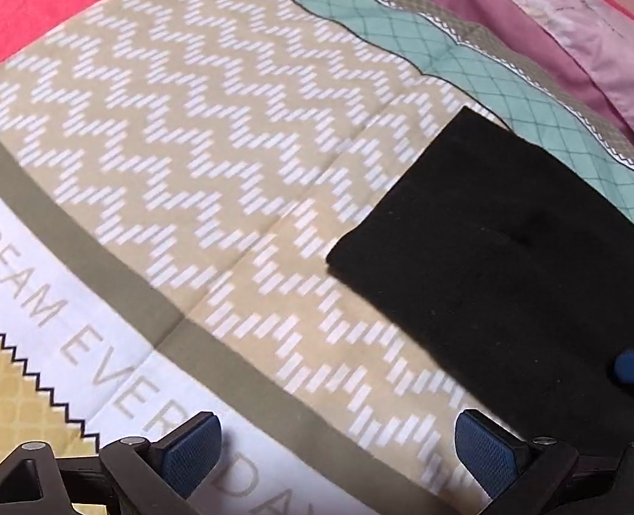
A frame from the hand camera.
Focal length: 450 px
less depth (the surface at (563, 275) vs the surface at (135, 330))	The surface at (135, 330).
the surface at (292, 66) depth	328 millimetres.
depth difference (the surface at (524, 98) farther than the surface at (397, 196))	76 millimetres.
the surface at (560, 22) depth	686 millimetres.
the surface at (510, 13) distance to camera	711 millimetres.
